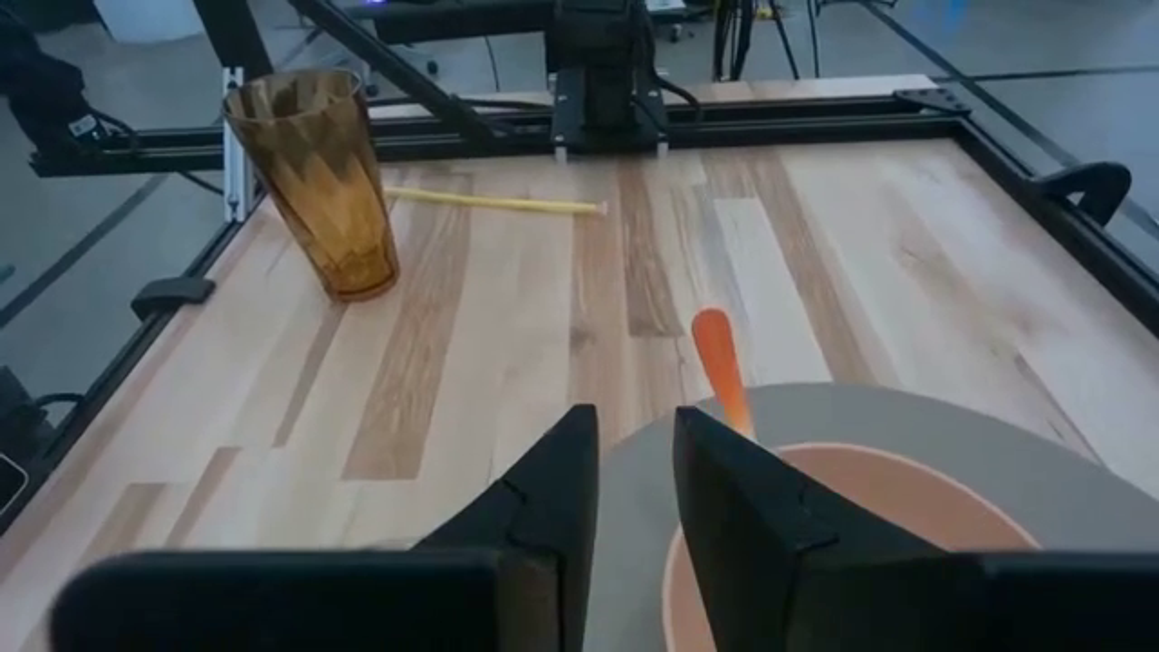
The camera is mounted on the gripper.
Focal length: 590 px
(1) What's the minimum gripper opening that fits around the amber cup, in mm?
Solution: 77 mm.
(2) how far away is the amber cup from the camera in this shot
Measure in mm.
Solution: 396 mm.
